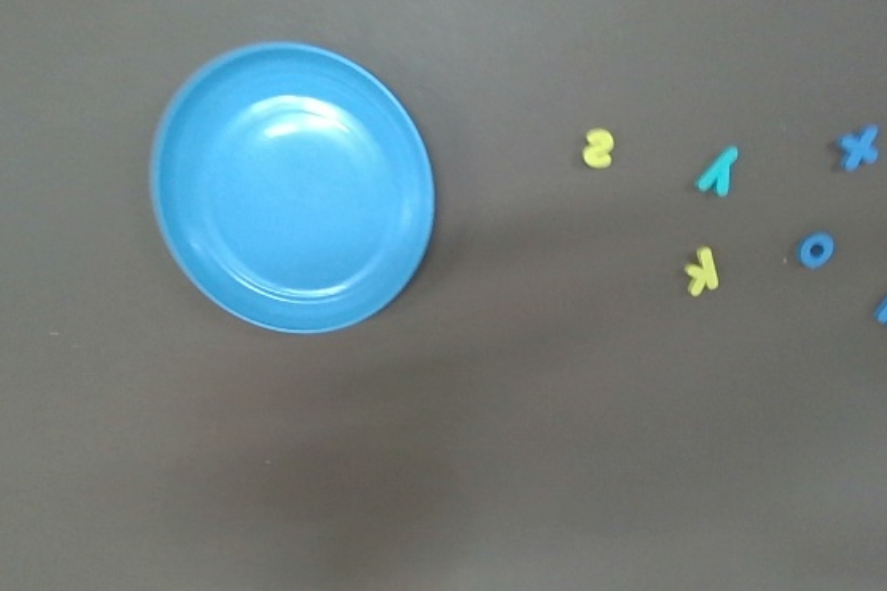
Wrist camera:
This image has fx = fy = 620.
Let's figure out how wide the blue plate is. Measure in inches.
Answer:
Probably around 7.8 inches.
